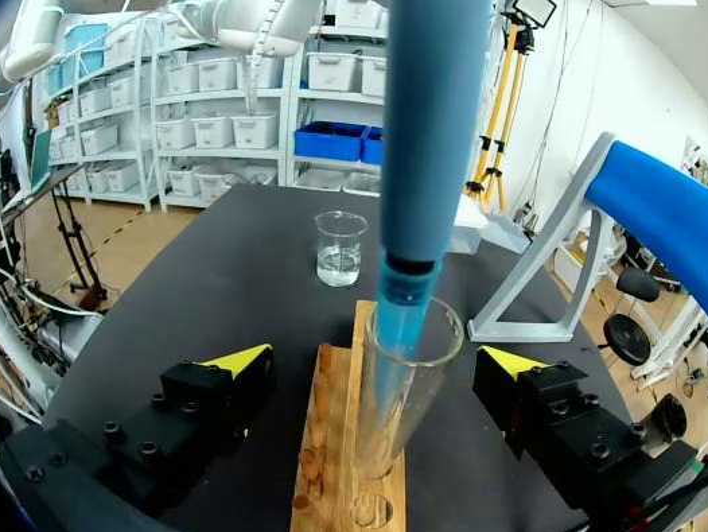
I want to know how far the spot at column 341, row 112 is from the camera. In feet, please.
6.5 ft.
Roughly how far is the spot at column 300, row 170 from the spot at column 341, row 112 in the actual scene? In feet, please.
1.9 ft.
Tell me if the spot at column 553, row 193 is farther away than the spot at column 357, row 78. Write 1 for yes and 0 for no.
1
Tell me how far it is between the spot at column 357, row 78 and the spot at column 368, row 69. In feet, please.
0.5 ft.
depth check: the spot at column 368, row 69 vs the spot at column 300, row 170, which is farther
The spot at column 300, row 170.
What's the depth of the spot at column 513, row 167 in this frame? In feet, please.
6.8 ft.
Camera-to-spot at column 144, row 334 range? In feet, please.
0.9 ft.
